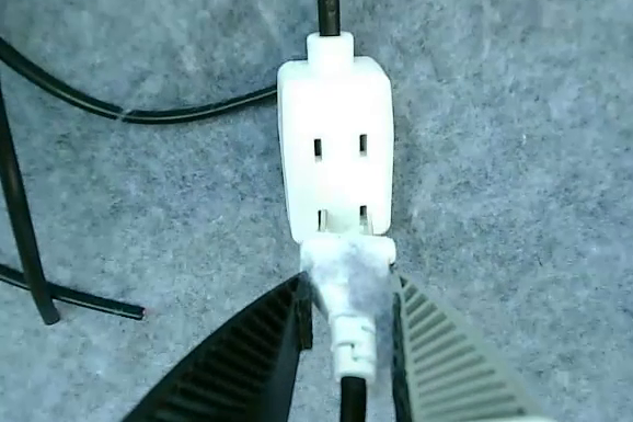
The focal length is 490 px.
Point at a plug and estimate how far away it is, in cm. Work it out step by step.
Position in the image: (334, 94)
Edges: (279, 139), (394, 132)
Apparent size = sqrt((394 - 279)**2 + (139 - 132)**2) = 115 px
Physical size ~ 3.2 cm
Distance from the camera = focal length * physical size / apparent size = 490 * 3.2 / 115 = 13.6 cm
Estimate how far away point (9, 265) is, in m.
0.178
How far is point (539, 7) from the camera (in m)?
0.131
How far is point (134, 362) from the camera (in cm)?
20.4
